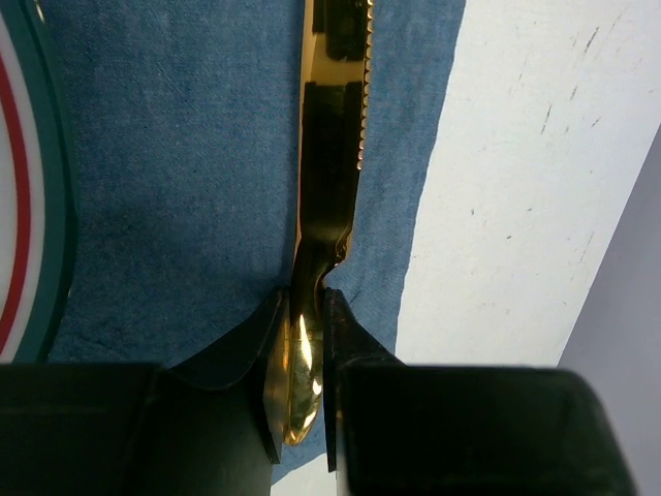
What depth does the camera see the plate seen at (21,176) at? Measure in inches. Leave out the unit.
3.2
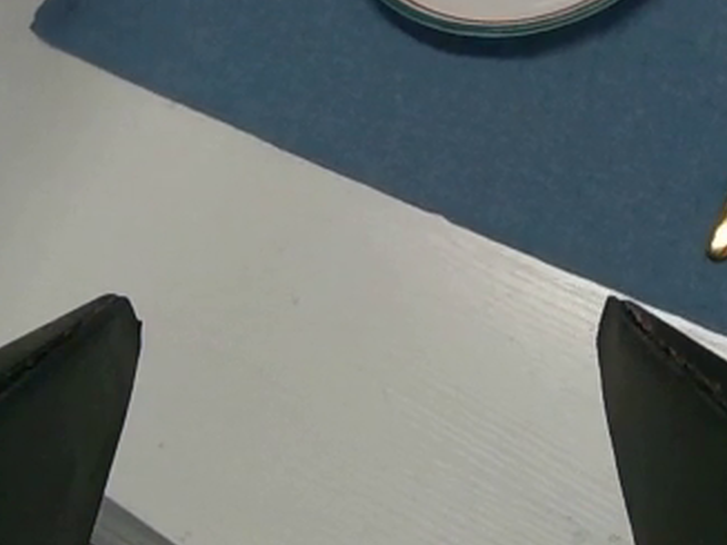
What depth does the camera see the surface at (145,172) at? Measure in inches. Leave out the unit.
19.7
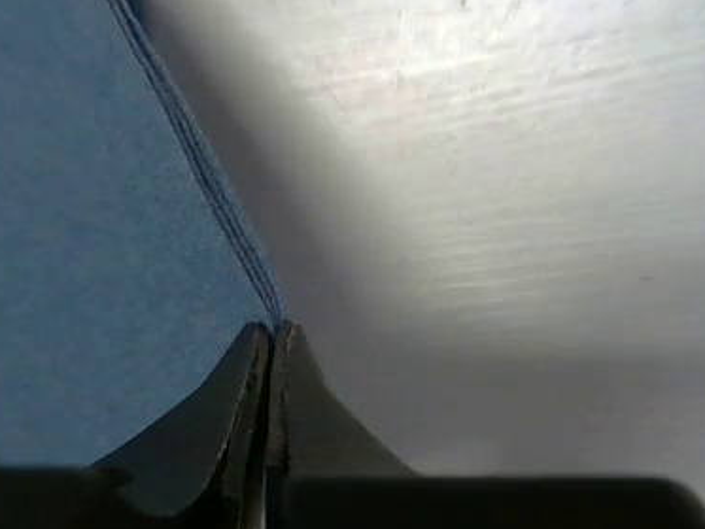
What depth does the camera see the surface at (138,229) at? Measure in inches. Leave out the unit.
9.0
